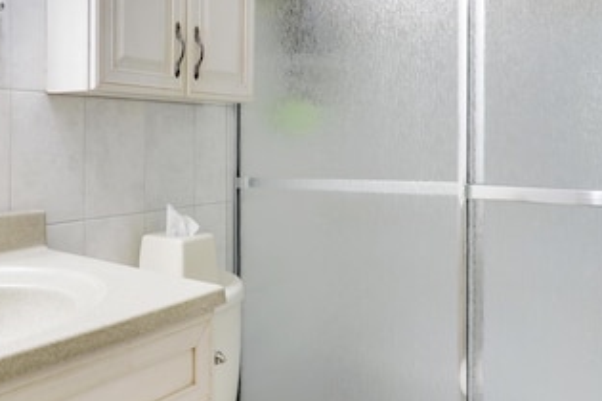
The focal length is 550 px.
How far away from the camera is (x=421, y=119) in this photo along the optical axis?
1.63 meters

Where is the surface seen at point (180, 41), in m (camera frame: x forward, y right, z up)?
(1.33, -0.30, 0.40)

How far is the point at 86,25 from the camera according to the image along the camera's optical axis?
113cm

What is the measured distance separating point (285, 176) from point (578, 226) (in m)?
0.80

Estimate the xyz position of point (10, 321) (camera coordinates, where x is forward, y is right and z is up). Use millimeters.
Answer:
(906, -512, -216)

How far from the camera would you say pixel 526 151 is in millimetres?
1515

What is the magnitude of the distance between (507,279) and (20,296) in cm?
119

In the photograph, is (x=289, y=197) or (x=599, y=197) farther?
(x=289, y=197)

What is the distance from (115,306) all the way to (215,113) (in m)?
1.12

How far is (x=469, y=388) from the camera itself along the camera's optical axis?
1605 mm

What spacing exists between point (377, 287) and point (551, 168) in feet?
1.81

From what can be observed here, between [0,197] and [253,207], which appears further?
[253,207]

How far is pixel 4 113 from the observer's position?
112 cm

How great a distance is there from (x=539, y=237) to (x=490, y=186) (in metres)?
0.17

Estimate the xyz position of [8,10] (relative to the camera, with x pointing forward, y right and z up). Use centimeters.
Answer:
(112, -65, 43)

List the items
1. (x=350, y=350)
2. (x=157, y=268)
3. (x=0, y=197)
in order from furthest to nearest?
(x=350, y=350), (x=157, y=268), (x=0, y=197)

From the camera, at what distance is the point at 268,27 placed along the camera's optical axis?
187 centimetres

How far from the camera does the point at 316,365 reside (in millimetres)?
1848

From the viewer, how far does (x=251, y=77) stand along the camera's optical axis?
159 cm

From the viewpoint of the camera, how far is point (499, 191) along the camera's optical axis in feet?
5.05

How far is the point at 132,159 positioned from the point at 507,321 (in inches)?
41.8

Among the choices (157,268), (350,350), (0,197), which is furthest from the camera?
(350,350)

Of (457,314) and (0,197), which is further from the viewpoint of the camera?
(457,314)
